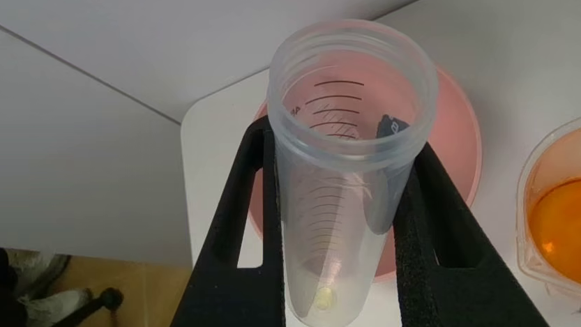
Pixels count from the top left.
I need the actual distance from pixel (191, 160) to pixel (5, 318), not the on-screen one.

About 89.4 centimetres.

In the actual world, pixel (446, 310) is how far from pixel (85, 56)?

About 34.3 centimetres.

Camera-to-pixel (518, 199) range?

About 19.8 centimetres.

i need the depth for pixel (446, 310)

About 7.1 centimetres.

Depth comparison between pixel (191, 160) and pixel (5, 318): which is farther?

Pixel (5, 318).

checking depth order, pixel (176, 205) or pixel (85, 56) nearer the camera?

Pixel (85, 56).

How much distance separates the camera from pixel (0, 23)?

About 29.6 centimetres.

